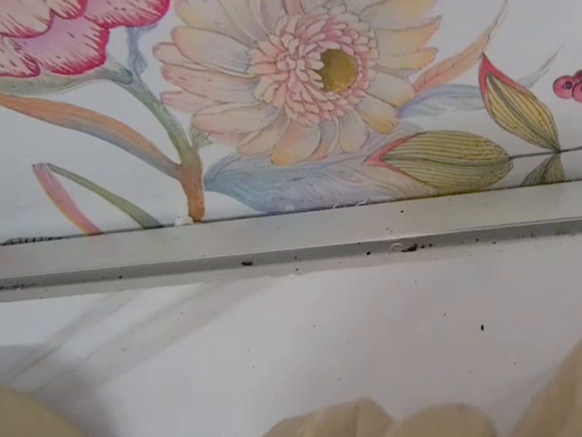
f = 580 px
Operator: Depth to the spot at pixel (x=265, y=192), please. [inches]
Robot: 13.1 inches
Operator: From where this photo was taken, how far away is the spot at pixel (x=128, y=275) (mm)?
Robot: 358 millimeters
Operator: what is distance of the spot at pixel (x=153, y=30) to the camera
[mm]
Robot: 261 millimeters
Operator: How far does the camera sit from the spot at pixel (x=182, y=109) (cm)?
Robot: 29.5 centimeters
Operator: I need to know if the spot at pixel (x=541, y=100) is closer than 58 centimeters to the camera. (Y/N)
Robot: Y
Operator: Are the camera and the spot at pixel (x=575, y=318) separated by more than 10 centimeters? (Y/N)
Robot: Y
